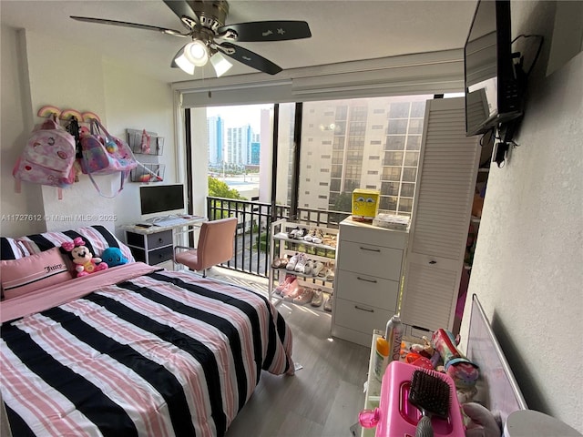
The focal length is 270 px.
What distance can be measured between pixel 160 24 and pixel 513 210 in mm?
2367

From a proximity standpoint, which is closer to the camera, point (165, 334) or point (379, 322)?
point (165, 334)

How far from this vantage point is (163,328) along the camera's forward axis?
4.84ft

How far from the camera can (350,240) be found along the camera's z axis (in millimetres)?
2283

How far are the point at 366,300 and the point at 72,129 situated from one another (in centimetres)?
290

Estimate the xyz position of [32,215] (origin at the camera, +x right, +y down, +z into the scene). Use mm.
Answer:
(-2173, -27, 2277)

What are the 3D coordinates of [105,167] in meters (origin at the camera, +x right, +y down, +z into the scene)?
(-1.67, -0.46, 2.43)

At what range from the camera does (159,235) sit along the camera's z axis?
9.79 ft

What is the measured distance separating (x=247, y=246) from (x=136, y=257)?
1.55m

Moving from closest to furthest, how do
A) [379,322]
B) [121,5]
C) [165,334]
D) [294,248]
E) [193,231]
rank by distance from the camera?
[165,334]
[121,5]
[379,322]
[294,248]
[193,231]

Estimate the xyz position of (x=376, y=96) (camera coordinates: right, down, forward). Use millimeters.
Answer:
(771, -1100, 2457)

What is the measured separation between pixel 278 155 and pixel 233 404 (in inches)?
96.2

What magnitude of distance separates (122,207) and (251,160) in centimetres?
157

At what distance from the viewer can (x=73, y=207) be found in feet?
8.02

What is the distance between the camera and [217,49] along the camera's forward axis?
1.70 meters

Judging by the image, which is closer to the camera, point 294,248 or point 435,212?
point 435,212

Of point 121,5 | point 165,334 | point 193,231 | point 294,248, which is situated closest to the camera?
point 165,334

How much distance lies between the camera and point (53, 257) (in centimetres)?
199

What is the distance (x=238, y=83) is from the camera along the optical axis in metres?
2.98

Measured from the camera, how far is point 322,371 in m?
2.04

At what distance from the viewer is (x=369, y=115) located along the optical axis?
2.61 metres

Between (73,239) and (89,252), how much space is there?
0.21 m

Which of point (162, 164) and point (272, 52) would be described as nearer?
point (272, 52)
